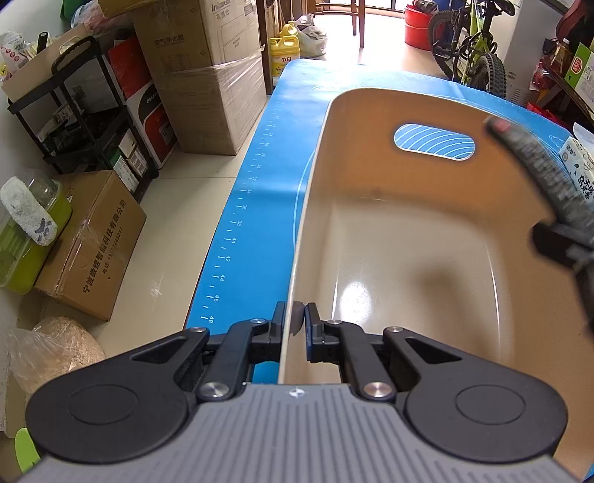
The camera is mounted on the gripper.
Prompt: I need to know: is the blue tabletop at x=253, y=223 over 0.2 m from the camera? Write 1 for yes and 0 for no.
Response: 1

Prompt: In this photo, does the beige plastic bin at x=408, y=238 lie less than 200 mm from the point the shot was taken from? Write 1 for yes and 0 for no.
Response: 0

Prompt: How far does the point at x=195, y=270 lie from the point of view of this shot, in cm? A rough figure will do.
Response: ~74 cm

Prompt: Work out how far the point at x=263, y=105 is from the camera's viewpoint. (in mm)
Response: ~1096 mm

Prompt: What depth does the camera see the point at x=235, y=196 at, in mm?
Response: ~288 mm

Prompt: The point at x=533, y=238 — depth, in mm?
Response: ~172 mm

